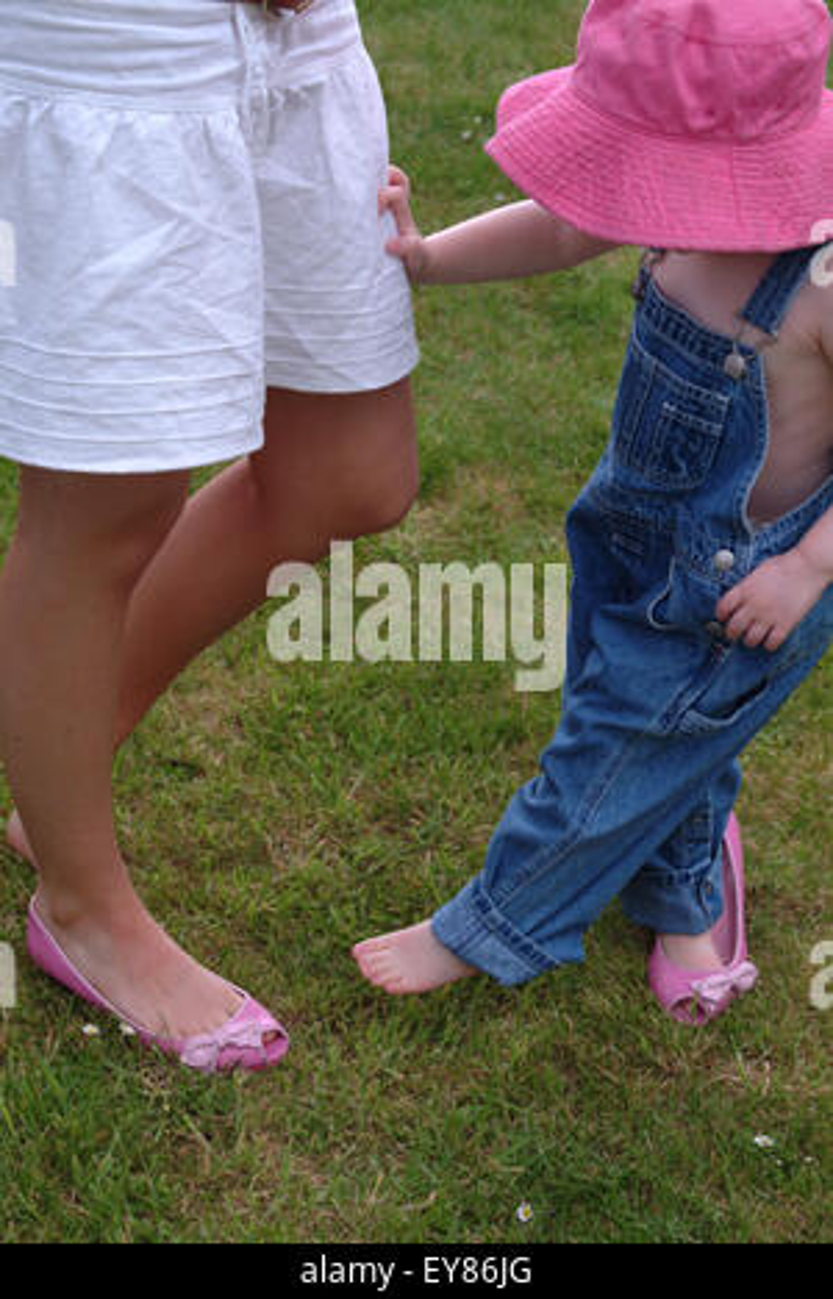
Is the width of the pink flat shoe at (x=187, y=1050) above 0.2 feet?
1: No
2: Yes
Answer: 2: Yes
How far does the pink flat shoe at (x=187, y=1050) lie from the point of view of this shot?
1: 3.3 feet
2: 11.4 feet
3: 1.8 feet
4: 6.2 feet
Answer: 4: 6.2 feet
